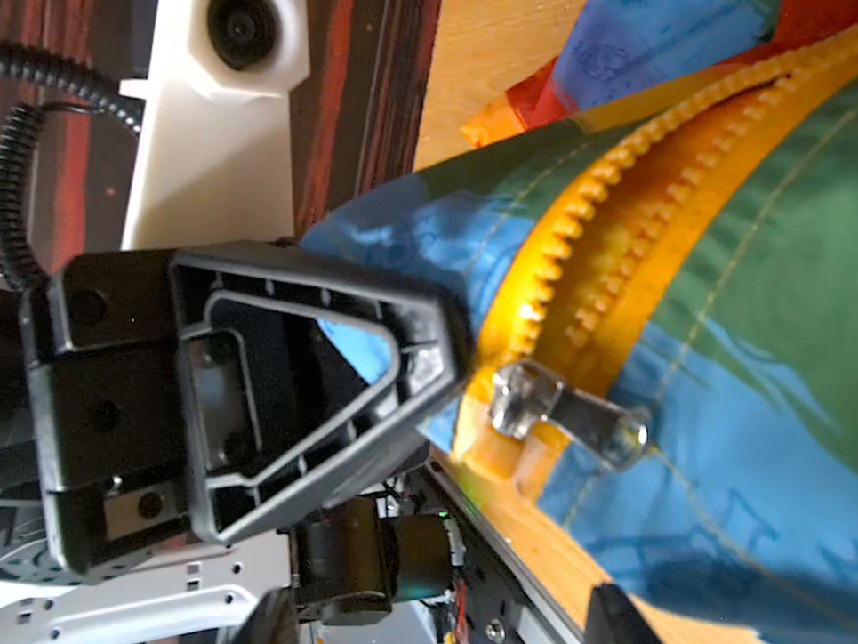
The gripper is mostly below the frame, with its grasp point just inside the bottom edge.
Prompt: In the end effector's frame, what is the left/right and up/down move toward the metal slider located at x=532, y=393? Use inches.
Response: 0.7 in right, 1.0 in up.

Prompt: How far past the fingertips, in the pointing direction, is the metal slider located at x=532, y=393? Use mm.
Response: 20 mm.

